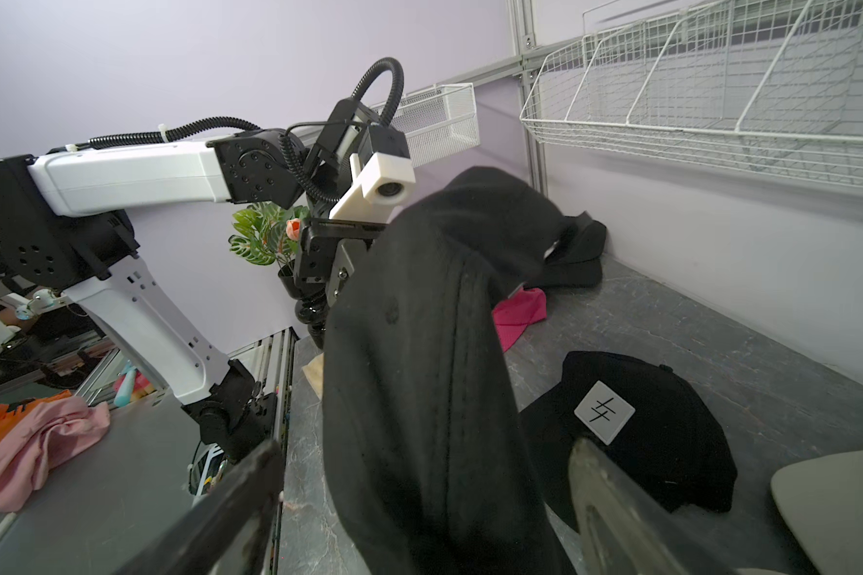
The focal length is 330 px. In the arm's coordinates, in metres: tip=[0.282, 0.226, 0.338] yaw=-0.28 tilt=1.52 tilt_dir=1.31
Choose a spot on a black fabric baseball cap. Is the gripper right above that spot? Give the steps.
Black fabric baseball cap: pixel (670, 448)
Where the gripper would land: below the picture
Gap right in the picture ≈ 0.180 m
Gap up in the picture ≈ 0.146 m
Picture right, in the arm's axes = (cos(yaw), sin(yaw)) = (cos(-0.28), sin(-0.28)) = (0.961, -0.276)
Picture up, in the arm's axes = (-sin(yaw), cos(yaw)) = (0.276, 0.961)
Move = gap right × picture right + gap up × picture up = 0.180 × (0.961, -0.276) + 0.146 × (0.276, 0.961) = (0.213, 0.091) m
Target = tip + move = (0.282, 0.226) + (0.213, 0.091) = (0.495, 0.317) m
Distance to move = √(0.213² + 0.091²) = 0.232 m
Lined up (within 0.02 m)? 0.232 ≥ 0.02, so no
